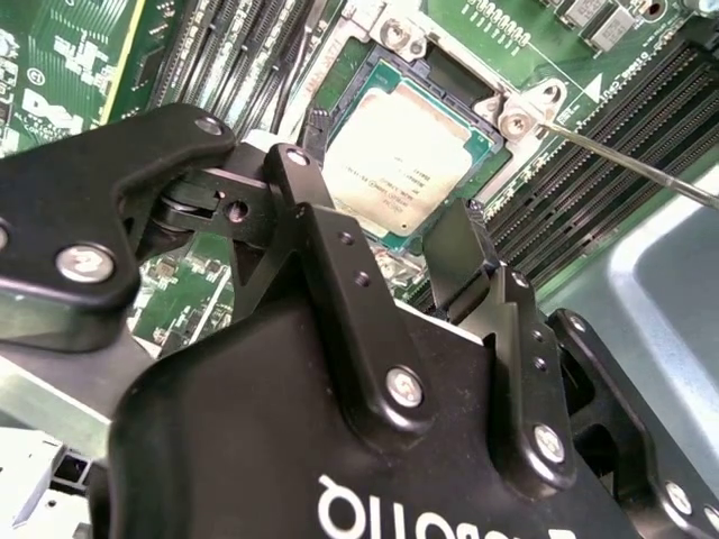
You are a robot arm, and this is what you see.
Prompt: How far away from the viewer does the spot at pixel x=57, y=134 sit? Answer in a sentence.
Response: I'd say 15.3 centimetres.

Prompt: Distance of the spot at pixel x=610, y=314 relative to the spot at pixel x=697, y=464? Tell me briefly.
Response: Around 5.6 centimetres, point to point.

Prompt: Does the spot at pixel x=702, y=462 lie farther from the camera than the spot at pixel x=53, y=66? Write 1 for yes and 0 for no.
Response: 0

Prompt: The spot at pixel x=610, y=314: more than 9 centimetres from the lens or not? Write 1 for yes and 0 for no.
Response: 1

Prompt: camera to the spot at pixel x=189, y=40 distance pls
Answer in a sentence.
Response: It's about 12.9 centimetres away.

